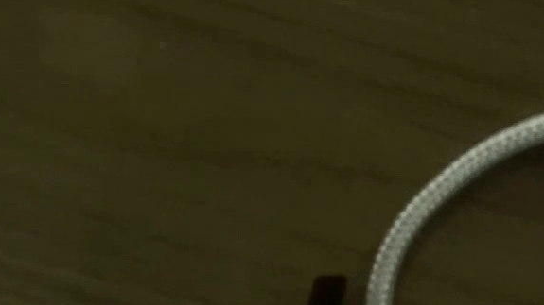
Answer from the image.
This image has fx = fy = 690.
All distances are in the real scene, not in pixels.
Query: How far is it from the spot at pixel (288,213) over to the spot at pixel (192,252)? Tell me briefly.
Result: Estimated: 2.7 centimetres.
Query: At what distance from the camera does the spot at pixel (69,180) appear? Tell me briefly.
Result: The depth is 18.3 centimetres.
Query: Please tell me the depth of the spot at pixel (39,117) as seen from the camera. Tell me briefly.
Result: 18.2 centimetres or so.
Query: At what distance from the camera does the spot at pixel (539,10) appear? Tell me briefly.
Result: Roughly 14.8 centimetres from the viewpoint.
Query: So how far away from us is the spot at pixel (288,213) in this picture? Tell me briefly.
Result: 17.1 centimetres from the camera.
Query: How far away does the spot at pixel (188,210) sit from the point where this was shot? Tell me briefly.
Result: About 17.7 centimetres from the camera.
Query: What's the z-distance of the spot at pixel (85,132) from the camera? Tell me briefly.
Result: 18.0 centimetres.
